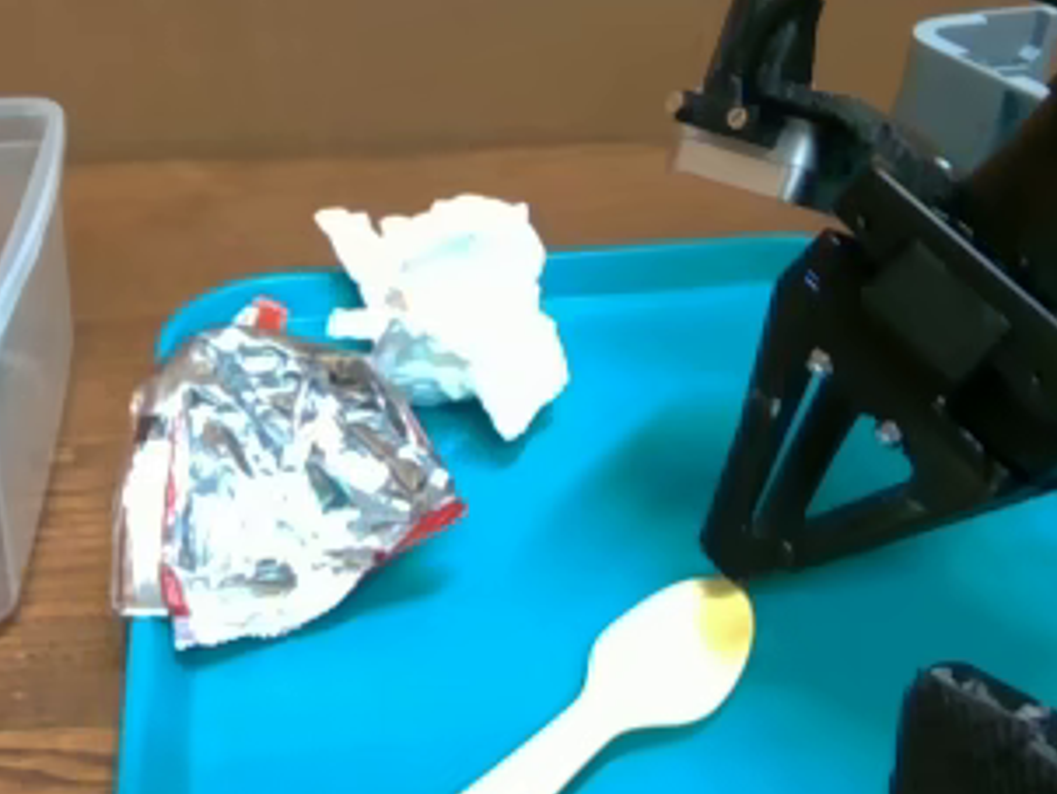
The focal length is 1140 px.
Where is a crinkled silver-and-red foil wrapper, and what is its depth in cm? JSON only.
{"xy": [281, 494], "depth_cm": 31.8}
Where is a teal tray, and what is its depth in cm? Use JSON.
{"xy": [306, 736], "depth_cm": 28.9}
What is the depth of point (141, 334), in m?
0.463
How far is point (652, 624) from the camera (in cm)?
30.6
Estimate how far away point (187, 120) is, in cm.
61.6
